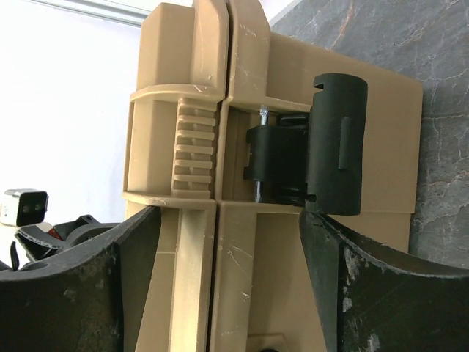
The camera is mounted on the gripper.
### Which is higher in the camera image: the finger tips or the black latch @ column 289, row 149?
In the camera image, the black latch @ column 289, row 149 appears higher than the finger tips.

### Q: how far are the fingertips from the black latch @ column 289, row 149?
It measures 4.4 cm.

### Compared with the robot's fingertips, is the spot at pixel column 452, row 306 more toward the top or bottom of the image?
The spot at pixel column 452, row 306 is closer to the bottom edge than the robot's fingertips.

